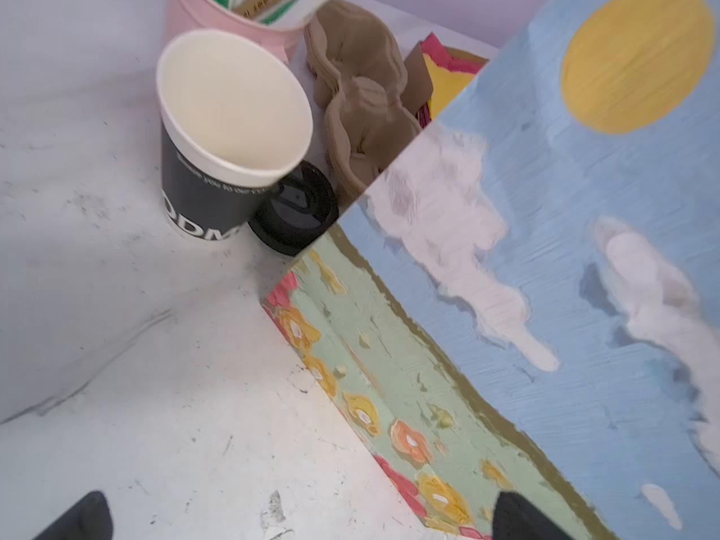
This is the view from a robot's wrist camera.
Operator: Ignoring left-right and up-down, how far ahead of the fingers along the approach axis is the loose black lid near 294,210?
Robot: I'd say 256 millimetres.
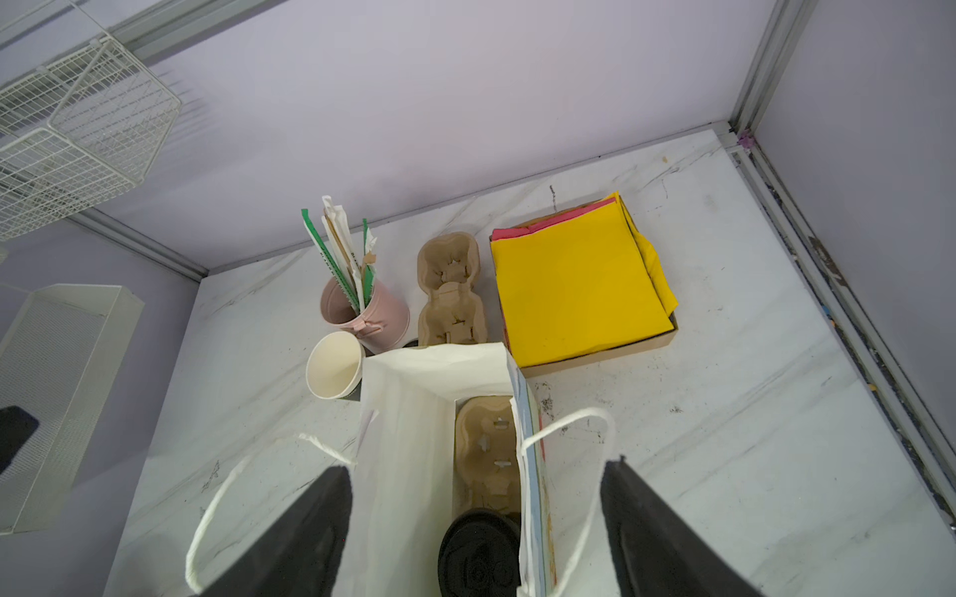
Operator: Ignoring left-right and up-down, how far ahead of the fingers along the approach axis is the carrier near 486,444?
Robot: I'd say 250 millimetres.
